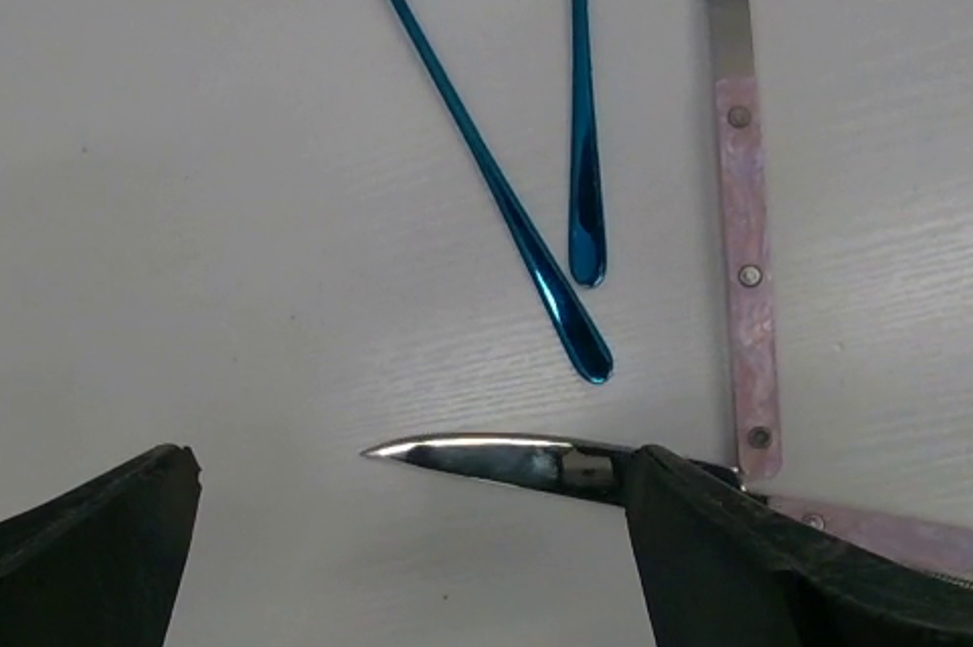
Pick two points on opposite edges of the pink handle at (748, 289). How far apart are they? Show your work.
Real span ≈ 11.7 cm
Opposite edges: (736, 75), (760, 477)
Span in pixels = √((760 - 736)² + (477 - 75)²) = 403 px
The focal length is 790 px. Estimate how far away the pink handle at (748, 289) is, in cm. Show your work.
Depth = focal length × real span / span in pixels = 790 × 11.7 / 403 = 22.9 cm
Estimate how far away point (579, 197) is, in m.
0.241
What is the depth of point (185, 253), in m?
0.268
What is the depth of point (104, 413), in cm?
27.0
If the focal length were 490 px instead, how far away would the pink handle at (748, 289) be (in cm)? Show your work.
Depth = focal length × real span / span in pixels = 490 × 11.7 / 403 = 14.2 cm
